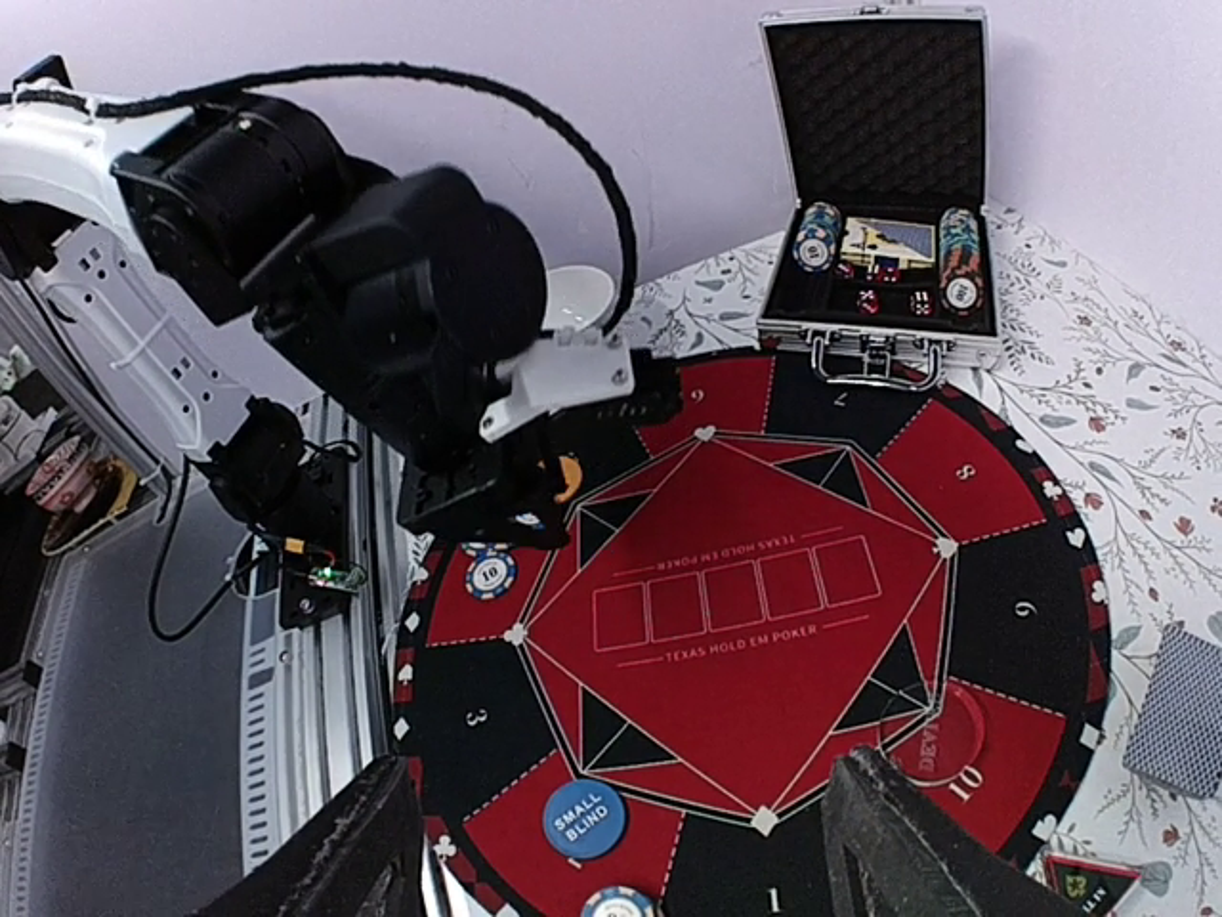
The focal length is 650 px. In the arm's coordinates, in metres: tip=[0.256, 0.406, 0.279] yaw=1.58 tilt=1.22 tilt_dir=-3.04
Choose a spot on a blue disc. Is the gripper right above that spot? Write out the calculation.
Blue disc: at (583, 812)
Going straight down, the gripper lands at: (758, 897)
Offset right in the image ~ -0.093 m
Offset up in the image ~ 0.058 m
Image right, in the arm's axes = (cos(yaw), sin(yaw)) = (cos(1.58), sin(1.58)) = (-0.009, 1.000)
Image up, in the arm's axes = (-sin(yaw), cos(yaw)) = (-1.000, -0.009)
Move = offset right * image right + offset up * image up = -0.093 * (-0.009, 1.000) + 0.058 * (-1.000, -0.009) = (-0.057, -0.094) m
Target = tip + move = (0.256, 0.406) + (-0.057, -0.094) = (0.199, 0.312) m
Distance to move = sqrt((-0.057)**2 + (-0.094)**2) = 0.110 m
Lined up (within 0.02 m)? 0.110 >= 0.02, so no
